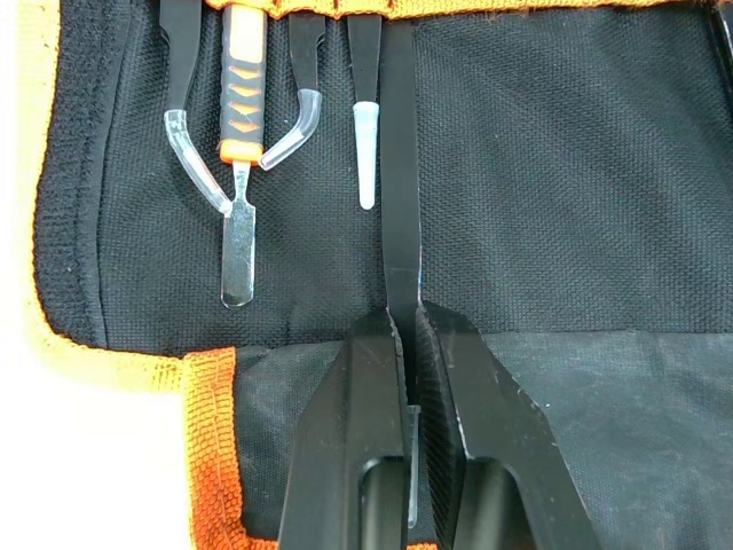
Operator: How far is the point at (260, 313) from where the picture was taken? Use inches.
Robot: 3.9 inches
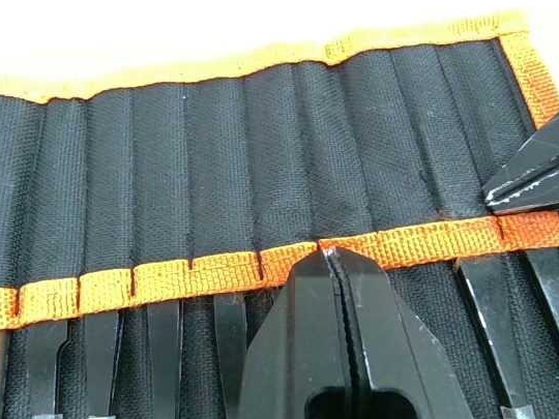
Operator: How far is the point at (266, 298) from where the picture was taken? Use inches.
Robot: 4.1 inches
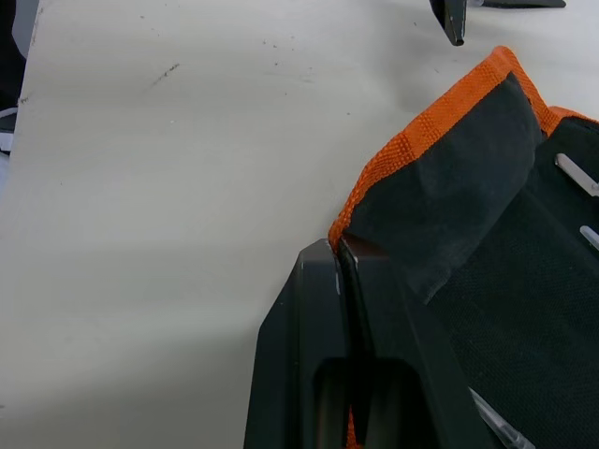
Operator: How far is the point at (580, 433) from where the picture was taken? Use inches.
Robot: 4.0 inches
